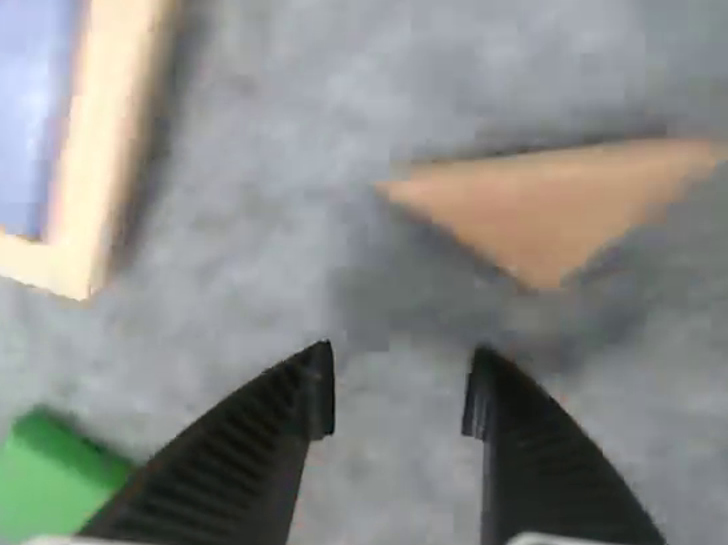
Q1. Does pixel [592, 355] appear closer to the camera than pixel [238, 73] in this picture?
A1. no

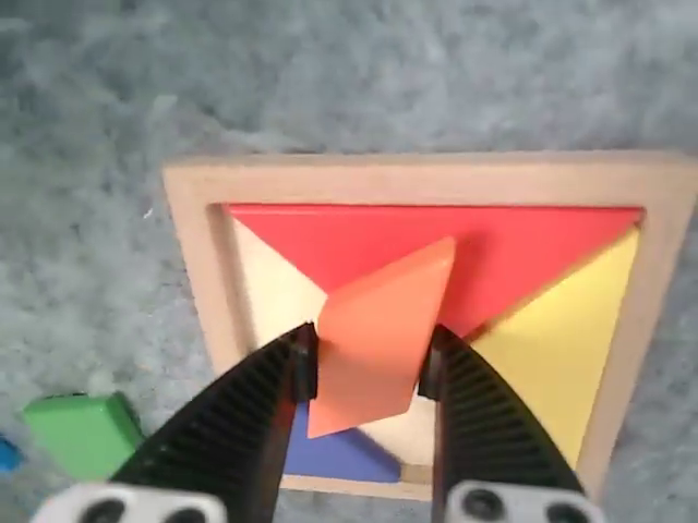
Q2. Does the yellow triangle at [557, 339] appear closer to the camera than pixel [436, 75] in this picture?
A2. no

